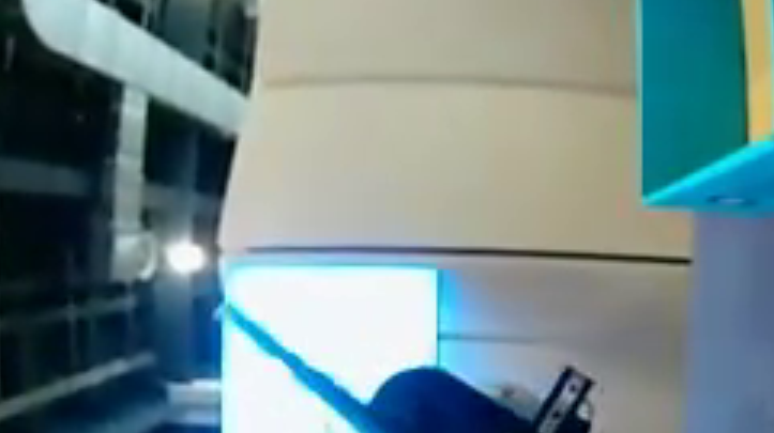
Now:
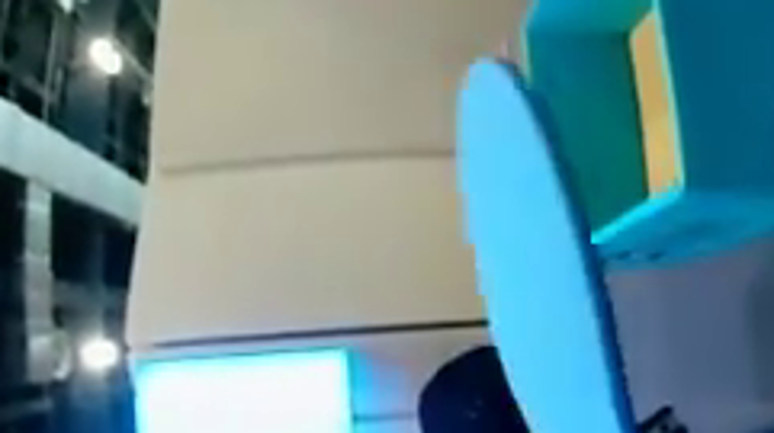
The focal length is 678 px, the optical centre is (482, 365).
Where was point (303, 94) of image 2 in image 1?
[411, 16]
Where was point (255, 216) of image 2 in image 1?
[355, 132]
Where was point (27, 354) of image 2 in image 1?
[112, 253]
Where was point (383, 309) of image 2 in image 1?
[478, 232]
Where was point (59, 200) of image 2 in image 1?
[155, 105]
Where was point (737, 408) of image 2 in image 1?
out of view
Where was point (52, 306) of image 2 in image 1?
[142, 208]
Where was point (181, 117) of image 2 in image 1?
[285, 31]
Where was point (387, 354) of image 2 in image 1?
[477, 276]
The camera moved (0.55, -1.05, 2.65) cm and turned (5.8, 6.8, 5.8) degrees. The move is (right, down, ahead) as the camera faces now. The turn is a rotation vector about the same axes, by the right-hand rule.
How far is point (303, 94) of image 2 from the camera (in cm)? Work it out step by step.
In image 1: (411, 16)
Lens distortion: too large to triangulate
Estimated depth ~ 213.7 cm
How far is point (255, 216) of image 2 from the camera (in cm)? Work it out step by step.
In image 1: (355, 132)
Lens distortion: too large to triangulate
Estimated depth ~ 205.7 cm
